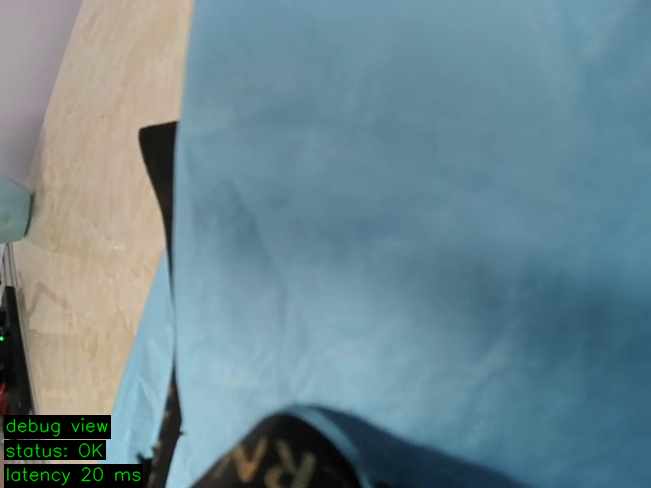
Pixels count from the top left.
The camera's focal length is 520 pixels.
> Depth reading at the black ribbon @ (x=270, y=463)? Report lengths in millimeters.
57 mm from the camera.
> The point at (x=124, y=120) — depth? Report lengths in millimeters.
321 mm from the camera.
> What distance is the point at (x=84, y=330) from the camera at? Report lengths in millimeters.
Maybe 323 mm.
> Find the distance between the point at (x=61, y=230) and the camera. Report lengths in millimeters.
It's about 408 mm away.
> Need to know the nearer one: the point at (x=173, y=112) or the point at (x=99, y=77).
The point at (x=173, y=112) is closest.
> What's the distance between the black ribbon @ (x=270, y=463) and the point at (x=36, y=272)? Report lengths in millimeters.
Straight line: 494 mm.
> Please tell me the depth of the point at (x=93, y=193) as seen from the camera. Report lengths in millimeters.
349 mm or so.
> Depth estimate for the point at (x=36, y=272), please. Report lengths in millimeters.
I'd estimate 469 mm.
